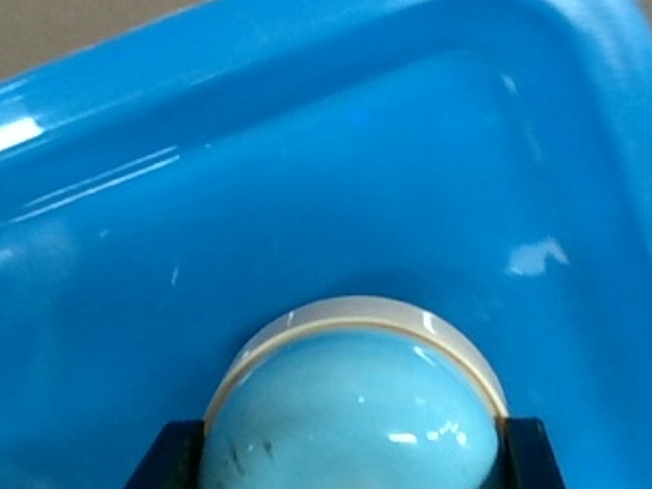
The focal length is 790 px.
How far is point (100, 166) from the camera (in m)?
0.164
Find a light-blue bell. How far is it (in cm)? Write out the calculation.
Location: (349, 459)
Endpoints: (200, 473), (500, 473)
Size in the image = 500 − 200 = 300 px
Actual size ≈ 5.2 cm
Depth = focal length × actual size ÷ size in the image = 790 × 5.2 ÷ 300 = 13.7 cm
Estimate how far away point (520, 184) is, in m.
0.177
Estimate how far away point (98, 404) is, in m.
0.181
